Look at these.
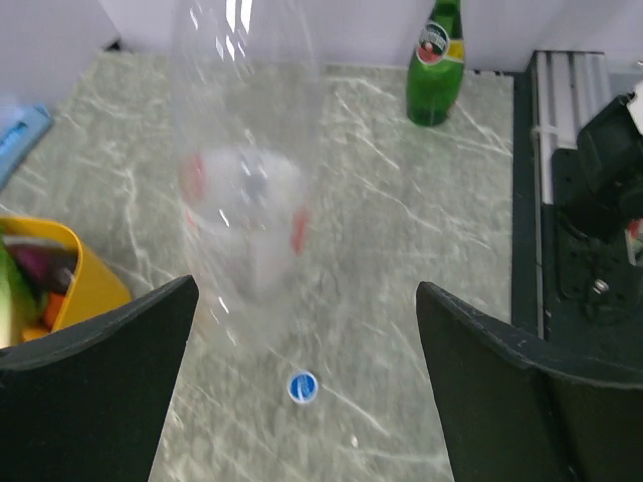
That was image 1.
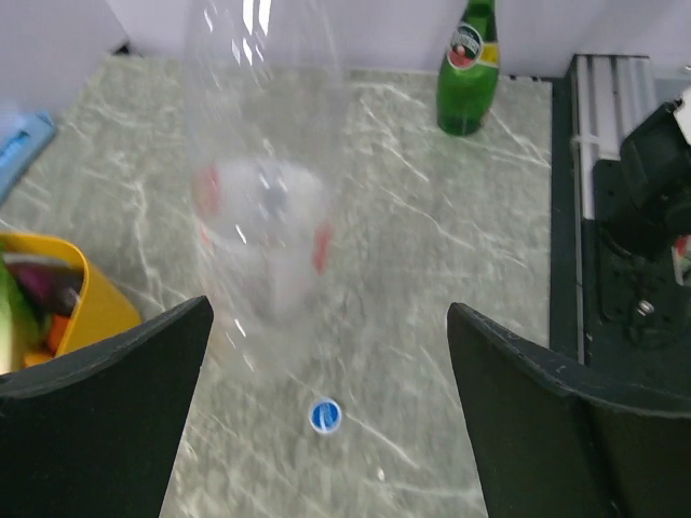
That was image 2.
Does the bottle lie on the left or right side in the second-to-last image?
right
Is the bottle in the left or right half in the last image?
right
